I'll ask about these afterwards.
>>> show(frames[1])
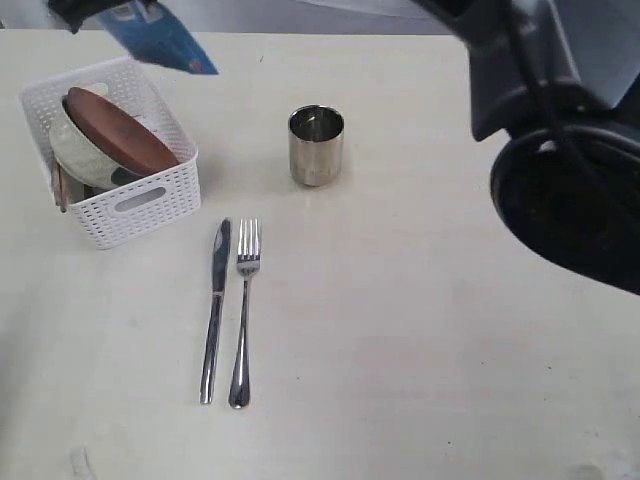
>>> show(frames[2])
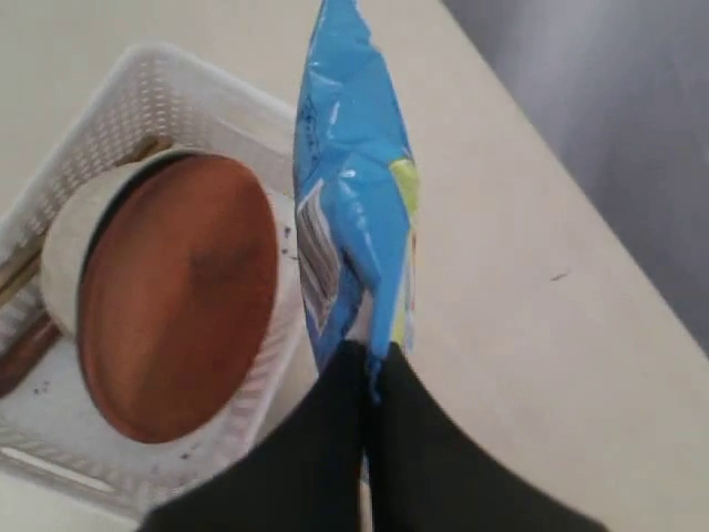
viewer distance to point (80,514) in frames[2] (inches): 11.8
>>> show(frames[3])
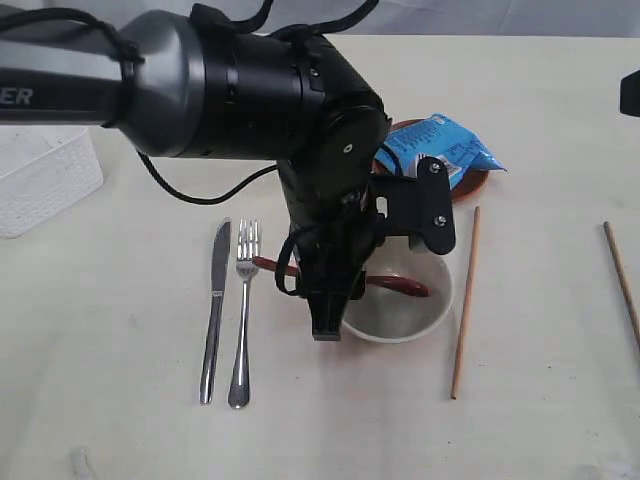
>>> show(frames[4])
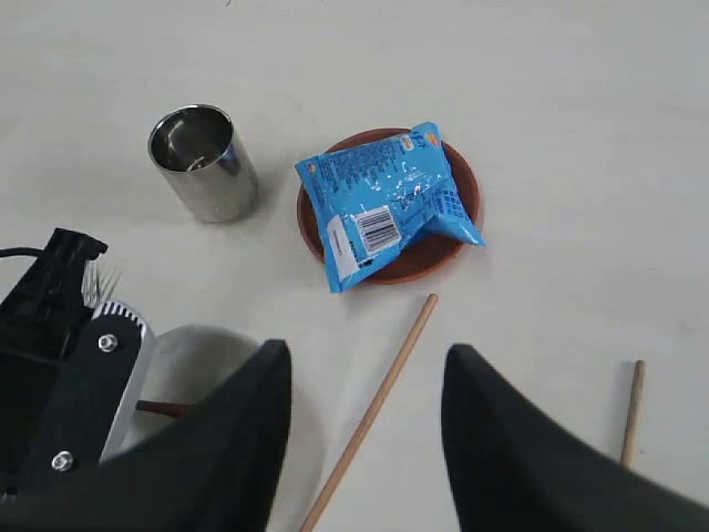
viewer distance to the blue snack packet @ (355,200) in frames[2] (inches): 4.2
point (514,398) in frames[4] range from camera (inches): 3.6
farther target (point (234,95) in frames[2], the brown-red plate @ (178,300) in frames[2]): point (234,95) in frames[2]
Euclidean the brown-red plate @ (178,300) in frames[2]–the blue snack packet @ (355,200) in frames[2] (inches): 7.3
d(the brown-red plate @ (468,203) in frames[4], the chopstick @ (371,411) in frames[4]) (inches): 7.0
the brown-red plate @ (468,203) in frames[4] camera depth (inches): 17.3
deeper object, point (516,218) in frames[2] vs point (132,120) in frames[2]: point (516,218) in frames[2]
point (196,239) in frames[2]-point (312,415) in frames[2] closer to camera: point (312,415) in frames[2]
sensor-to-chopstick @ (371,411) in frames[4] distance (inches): 15.3
